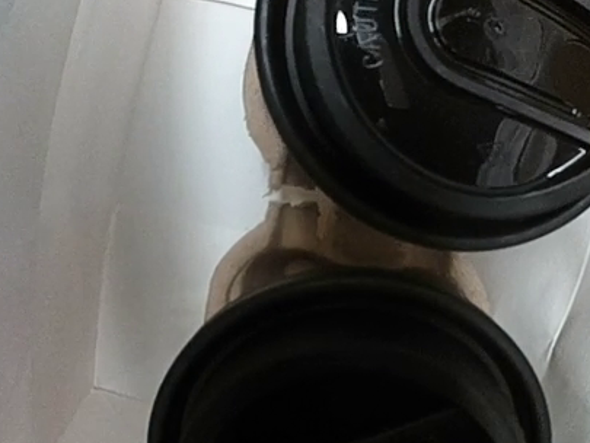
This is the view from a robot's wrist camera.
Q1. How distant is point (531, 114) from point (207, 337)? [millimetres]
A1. Close to 85 mm.

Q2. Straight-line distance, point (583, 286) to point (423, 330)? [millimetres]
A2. Around 134 mm.

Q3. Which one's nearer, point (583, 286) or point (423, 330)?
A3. Point (423, 330) is the nearer one.

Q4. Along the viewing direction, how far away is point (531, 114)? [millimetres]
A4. 103 mm from the camera.

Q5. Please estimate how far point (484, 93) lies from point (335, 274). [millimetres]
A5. approx 53 mm

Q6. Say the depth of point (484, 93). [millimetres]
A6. Roughly 104 mm from the viewpoint.

